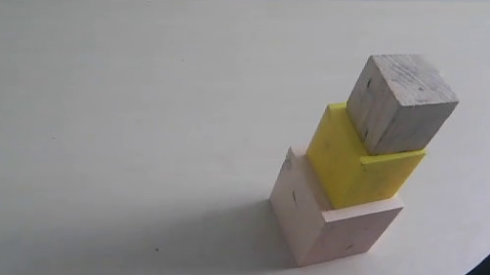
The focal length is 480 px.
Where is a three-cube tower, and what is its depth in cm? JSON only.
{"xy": [357, 178], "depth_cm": 36.1}
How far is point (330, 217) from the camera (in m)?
0.39
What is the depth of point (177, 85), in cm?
54.2
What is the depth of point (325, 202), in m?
0.39
